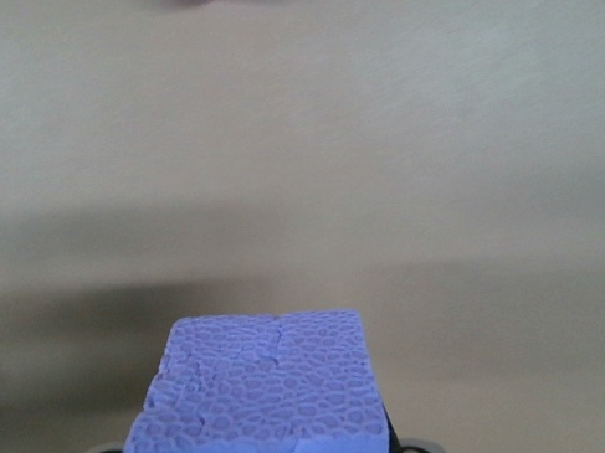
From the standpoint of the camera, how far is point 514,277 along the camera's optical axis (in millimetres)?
299

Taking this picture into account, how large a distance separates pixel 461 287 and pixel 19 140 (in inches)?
10.92

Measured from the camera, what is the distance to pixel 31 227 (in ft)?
0.933

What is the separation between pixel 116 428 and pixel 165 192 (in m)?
0.158

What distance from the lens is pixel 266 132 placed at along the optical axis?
0.915ft

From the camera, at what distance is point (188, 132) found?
0.278 m

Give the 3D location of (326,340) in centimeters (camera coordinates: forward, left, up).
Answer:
(14.3, -0.7, -3.4)

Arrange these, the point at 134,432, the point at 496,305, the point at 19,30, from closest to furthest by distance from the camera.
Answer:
the point at 134,432, the point at 19,30, the point at 496,305

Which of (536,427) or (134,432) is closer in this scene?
(134,432)

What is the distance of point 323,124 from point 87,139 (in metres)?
0.136

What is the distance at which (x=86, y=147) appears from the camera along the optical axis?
27.7cm

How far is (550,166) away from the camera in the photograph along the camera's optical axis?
287 millimetres

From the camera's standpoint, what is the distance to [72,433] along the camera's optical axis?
0.308 metres

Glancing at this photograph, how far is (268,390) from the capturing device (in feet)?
0.396

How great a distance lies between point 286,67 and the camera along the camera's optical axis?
0.895 ft

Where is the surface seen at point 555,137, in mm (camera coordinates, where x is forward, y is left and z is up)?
(284, -150, 53)

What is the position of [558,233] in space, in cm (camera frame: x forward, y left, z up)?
(29.5, -15.8, -0.5)

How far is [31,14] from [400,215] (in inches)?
9.33

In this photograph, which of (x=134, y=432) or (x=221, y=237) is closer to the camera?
(x=134, y=432)

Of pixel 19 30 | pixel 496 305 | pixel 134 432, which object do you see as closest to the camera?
pixel 134 432

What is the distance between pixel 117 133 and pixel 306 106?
0.110m

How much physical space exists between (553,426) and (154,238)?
0.288m

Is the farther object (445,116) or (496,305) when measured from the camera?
(496,305)
